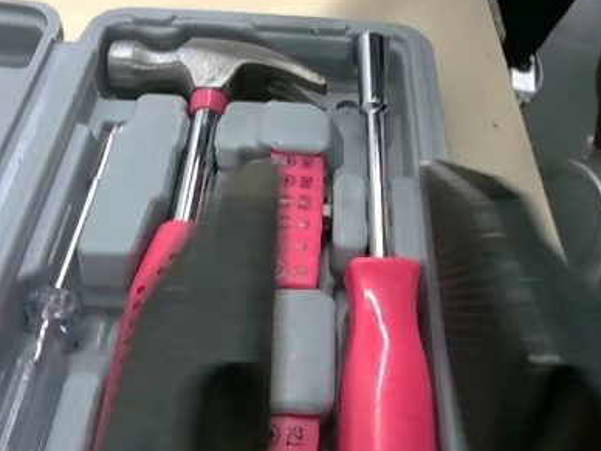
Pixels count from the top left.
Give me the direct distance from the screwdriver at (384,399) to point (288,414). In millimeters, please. Best guess: 21 mm.
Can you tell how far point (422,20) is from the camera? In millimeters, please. Depth: 262 mm.
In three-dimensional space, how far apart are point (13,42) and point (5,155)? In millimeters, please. My estimate is 63 mm.
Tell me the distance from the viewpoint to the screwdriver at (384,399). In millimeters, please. Around 127 mm.
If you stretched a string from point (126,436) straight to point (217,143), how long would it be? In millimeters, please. roughly 126 mm
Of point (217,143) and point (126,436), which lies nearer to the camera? That's point (126,436).
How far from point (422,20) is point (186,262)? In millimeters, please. ~223 mm
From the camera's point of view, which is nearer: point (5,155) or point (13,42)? Point (5,155).
